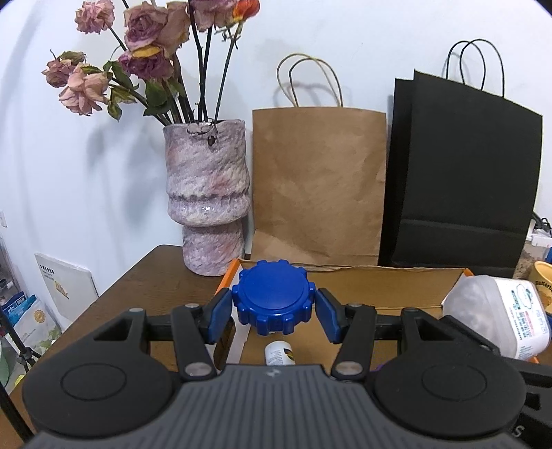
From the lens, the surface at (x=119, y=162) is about 49.9cm away.
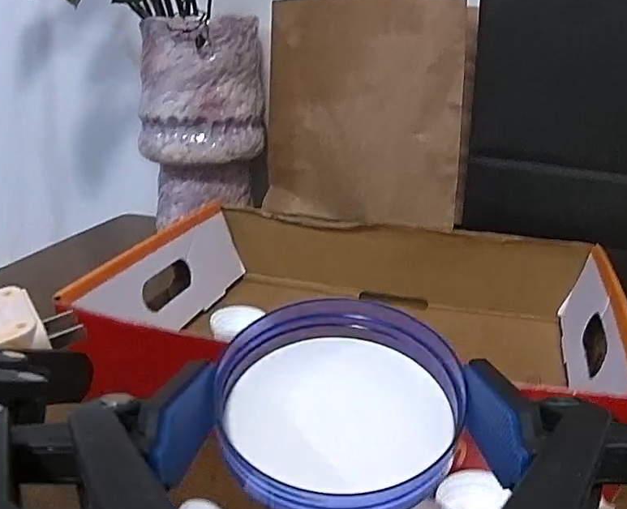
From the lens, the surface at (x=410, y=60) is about 53.6cm away.
